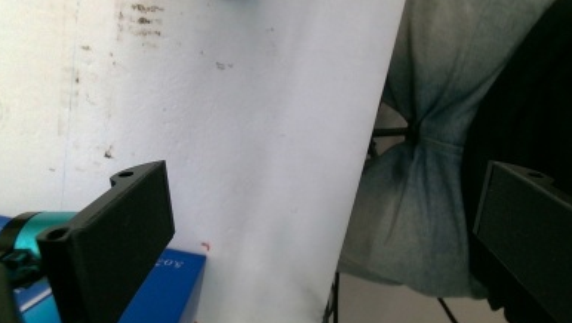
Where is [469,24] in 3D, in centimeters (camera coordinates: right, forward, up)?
(21.6, 37.3, 16.2)

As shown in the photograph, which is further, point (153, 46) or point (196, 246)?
point (196, 246)

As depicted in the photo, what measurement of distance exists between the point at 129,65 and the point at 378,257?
0.374 m

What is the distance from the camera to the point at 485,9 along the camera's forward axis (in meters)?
0.372

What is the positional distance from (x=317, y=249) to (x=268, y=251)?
0.175ft

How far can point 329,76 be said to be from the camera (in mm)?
320

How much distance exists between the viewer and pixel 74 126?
31.8 cm

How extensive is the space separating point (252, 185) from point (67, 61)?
211mm

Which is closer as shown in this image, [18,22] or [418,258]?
[18,22]

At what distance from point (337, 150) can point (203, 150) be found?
136 mm

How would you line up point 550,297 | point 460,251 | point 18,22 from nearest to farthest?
point 550,297 → point 18,22 → point 460,251

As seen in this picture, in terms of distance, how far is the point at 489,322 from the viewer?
1117 millimetres

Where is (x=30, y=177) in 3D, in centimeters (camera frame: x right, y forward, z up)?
(-25.3, 32.4, -1.6)

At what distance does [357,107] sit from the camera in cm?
32.6

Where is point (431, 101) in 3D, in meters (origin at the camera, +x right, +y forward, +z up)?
(0.191, 0.414, 0.078)

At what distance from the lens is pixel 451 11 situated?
0.378 m

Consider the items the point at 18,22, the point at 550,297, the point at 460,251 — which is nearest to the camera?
the point at 550,297

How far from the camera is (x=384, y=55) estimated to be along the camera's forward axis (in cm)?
31.8

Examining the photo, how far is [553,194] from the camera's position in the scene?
0.074 metres

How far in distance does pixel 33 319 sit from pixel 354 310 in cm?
102.5

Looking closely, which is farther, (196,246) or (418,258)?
(418,258)

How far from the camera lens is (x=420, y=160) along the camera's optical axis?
443 mm

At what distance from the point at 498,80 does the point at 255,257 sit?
1.137 ft
